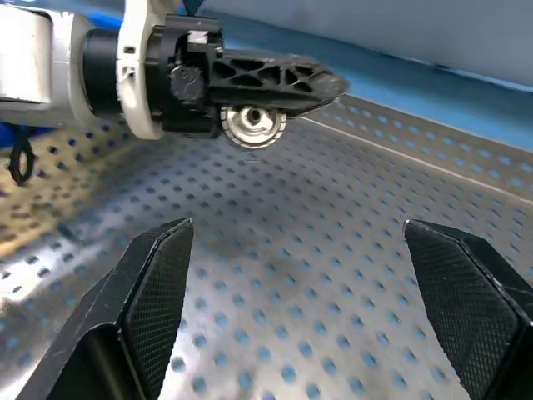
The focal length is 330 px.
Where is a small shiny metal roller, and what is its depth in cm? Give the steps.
Pixel: (254, 122)
Opposite edges: (222, 127), (284, 127)
Size in the image = 284 - 222 = 62 px
Physical size ≈ 3.2 cm
Depth = focal length · physical size / size in the image = 330 · 3.2 / 62 = 17.0 cm
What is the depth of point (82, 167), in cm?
26.5
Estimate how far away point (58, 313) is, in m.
0.184
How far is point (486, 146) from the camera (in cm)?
26.3
